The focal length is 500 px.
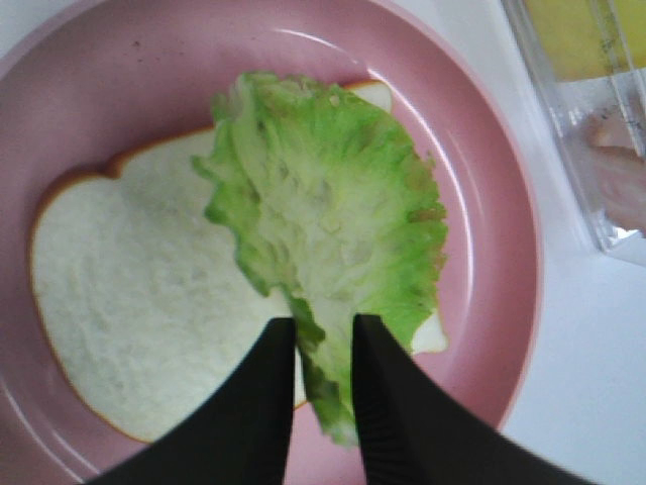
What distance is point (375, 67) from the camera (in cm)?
18.6

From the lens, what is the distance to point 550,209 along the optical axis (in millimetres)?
245

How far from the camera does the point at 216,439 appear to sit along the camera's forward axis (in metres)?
0.07

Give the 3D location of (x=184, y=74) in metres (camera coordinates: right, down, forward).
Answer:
(-0.047, -0.050, 0.171)

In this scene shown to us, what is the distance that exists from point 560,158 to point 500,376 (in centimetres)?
11.2

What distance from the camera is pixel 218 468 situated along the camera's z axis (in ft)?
0.20

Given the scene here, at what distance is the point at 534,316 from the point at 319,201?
0.10 meters

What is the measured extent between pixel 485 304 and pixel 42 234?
168mm

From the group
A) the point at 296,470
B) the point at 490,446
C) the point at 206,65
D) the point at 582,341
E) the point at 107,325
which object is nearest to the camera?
the point at 490,446

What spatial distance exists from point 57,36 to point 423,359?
7.01 inches

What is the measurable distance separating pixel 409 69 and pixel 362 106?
0.091 feet

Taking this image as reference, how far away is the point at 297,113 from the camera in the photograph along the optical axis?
160mm

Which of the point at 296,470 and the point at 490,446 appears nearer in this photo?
the point at 490,446

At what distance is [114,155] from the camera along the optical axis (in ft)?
0.54

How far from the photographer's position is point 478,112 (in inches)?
7.38

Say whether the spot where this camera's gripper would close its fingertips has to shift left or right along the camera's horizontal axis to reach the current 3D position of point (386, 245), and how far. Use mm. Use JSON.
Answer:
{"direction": "right", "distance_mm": 23}

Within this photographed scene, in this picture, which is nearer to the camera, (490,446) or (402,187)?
(490,446)

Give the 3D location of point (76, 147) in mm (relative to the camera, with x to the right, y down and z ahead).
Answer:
(-78, -23, 159)

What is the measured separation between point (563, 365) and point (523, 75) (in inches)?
5.71

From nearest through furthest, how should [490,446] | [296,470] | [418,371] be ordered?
[490,446] < [418,371] < [296,470]

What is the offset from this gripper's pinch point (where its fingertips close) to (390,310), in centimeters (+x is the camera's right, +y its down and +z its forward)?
(2.5, 0.1, 6.1)

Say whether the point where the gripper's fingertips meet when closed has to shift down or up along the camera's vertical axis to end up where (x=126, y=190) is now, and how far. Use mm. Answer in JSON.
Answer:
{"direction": "up", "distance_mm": 41}

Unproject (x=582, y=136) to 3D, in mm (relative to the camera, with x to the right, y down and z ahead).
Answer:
(120, -38, 230)

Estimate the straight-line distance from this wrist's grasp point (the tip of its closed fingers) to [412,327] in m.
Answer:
0.07

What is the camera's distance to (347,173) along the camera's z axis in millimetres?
166

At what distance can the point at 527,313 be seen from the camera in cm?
20.3

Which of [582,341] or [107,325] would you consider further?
[582,341]
